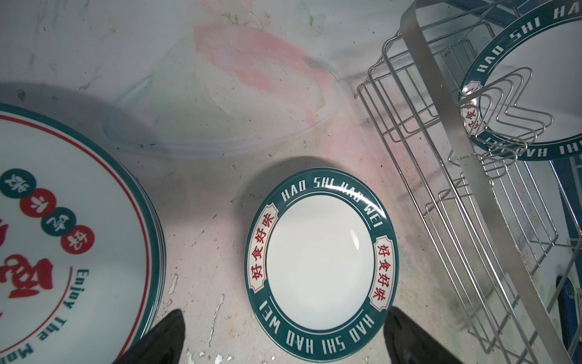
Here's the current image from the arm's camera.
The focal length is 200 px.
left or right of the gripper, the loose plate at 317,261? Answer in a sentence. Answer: With respect to the fingers, the loose plate at 317,261 is located on the right.
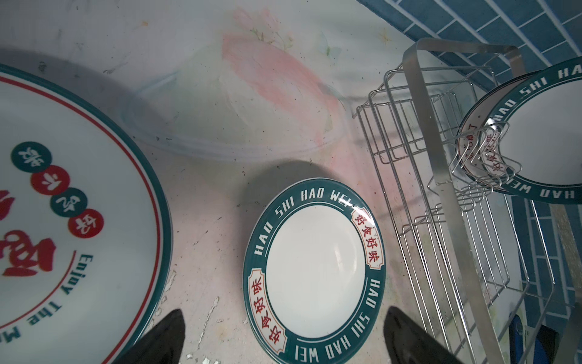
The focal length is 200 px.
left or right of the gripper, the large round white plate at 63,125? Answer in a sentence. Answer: With respect to the fingers, the large round white plate at 63,125 is located on the left.
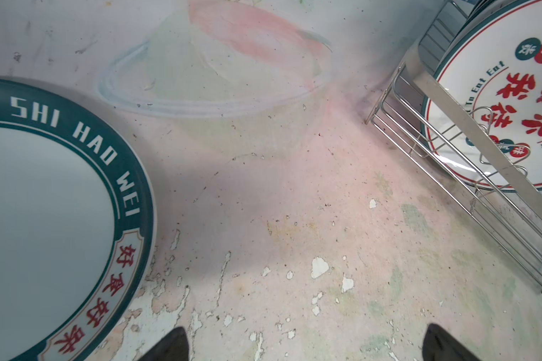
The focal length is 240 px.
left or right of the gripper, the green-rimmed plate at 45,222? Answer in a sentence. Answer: With respect to the fingers, the green-rimmed plate at 45,222 is located on the left.
